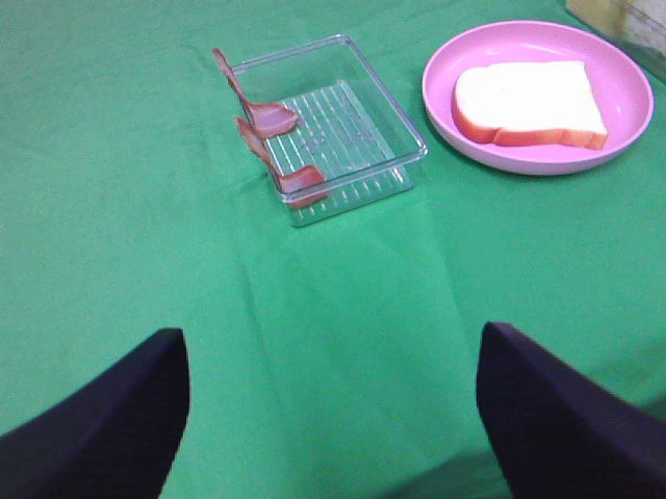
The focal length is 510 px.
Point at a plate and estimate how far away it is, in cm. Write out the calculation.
Pixel: (620, 87)
Endpoints: (424, 97), (652, 97)
Size in pixels = 652 - 424 = 228 px
Real size ~ 20.5 cm
Distance = focal length * real size / size in pixels = 510 * 20.5 / 228 = 45.9 cm
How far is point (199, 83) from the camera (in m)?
0.59
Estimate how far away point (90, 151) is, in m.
0.53
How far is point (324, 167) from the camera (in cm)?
49.0
